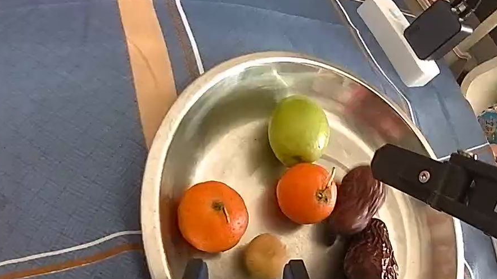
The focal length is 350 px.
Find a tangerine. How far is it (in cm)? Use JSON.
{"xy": [212, 215], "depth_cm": 16.4}
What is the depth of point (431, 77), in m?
0.33
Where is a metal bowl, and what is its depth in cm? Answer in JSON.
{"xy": [212, 134], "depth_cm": 20.3}
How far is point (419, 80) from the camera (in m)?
0.33
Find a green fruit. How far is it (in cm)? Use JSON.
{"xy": [299, 126], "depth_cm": 20.2}
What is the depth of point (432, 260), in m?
0.23
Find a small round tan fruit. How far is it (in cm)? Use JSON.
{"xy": [265, 253], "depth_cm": 17.6}
